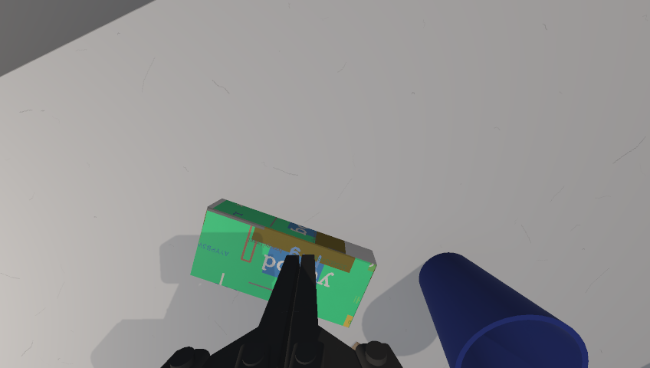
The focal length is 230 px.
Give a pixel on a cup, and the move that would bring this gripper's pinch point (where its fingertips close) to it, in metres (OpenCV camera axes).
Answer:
[489, 306], offset (0.100, 0.028, 0.028)

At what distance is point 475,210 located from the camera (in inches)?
7.38

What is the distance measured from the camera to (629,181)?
0.585ft

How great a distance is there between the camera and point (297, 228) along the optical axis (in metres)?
0.188

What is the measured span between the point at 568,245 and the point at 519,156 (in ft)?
0.295

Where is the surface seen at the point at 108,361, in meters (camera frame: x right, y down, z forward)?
(-0.220, 0.181, 0.234)

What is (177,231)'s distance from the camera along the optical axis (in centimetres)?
20.1

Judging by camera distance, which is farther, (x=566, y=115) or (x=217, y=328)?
(x=217, y=328)

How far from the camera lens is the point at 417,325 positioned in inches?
8.34

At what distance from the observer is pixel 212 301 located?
21.4cm

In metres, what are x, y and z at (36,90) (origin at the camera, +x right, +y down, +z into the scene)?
(-0.227, -0.073, 0.180)

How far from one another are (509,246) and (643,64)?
0.156m

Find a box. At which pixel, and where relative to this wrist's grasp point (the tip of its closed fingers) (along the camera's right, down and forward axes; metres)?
(261, 250), offset (-0.038, 0.011, 0.077)

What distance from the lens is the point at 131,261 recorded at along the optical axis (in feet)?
0.685

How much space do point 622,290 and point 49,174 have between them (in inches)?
19.64

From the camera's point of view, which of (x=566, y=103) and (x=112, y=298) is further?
(x=112, y=298)

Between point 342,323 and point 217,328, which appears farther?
point 217,328

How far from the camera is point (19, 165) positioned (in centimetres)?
19.4

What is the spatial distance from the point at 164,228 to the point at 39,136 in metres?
0.122
